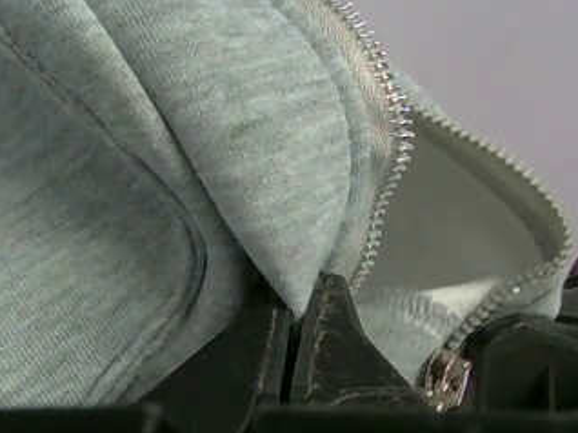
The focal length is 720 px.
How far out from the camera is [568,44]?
59.1 cm

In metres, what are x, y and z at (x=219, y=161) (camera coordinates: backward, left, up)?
(-0.123, 0.012, 0.009)

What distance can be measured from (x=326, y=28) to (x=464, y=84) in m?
0.523

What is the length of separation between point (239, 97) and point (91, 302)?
0.151 ft

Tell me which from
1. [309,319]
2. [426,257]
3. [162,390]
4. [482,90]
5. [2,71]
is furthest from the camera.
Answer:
[482,90]

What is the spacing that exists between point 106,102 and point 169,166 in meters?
0.016

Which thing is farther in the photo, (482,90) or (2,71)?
(482,90)

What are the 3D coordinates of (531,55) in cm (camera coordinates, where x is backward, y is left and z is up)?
(-60.6, -21.1, 14.0)

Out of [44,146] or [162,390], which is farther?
[44,146]

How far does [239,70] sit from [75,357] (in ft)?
0.194

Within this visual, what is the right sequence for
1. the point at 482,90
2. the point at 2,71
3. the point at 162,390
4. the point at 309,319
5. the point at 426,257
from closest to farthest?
1. the point at 162,390
2. the point at 309,319
3. the point at 2,71
4. the point at 426,257
5. the point at 482,90

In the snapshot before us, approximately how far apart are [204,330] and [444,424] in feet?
0.326

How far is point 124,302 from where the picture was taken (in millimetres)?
132

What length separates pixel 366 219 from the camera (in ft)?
0.465

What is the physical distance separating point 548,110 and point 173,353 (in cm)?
54.9

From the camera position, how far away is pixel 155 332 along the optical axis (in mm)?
130

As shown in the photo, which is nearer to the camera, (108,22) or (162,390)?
(162,390)

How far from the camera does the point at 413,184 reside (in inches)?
6.25

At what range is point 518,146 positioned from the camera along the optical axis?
622mm

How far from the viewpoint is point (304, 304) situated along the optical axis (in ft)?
0.402

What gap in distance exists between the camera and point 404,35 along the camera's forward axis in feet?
2.148

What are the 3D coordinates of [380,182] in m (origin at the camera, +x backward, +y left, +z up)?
(-0.143, -0.019, 0.007)

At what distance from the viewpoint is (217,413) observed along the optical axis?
0.078 metres
